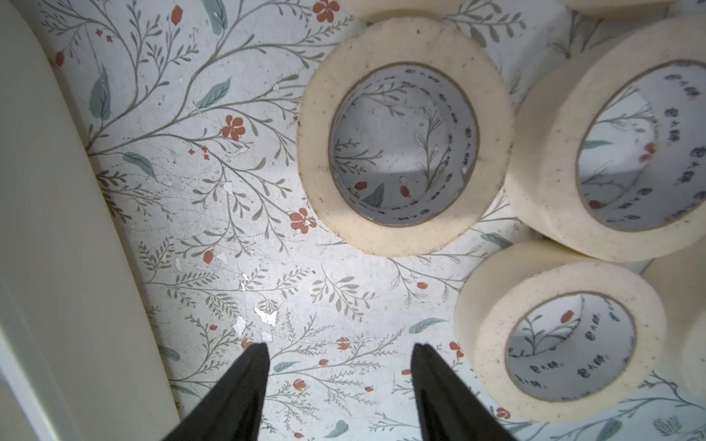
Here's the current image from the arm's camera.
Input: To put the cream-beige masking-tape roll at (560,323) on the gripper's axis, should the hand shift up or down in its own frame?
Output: It's down in the gripper's frame.
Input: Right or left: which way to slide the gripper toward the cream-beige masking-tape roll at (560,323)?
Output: Easy: right.
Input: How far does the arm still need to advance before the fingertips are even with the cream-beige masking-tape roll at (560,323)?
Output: I'd say 8.3 cm.
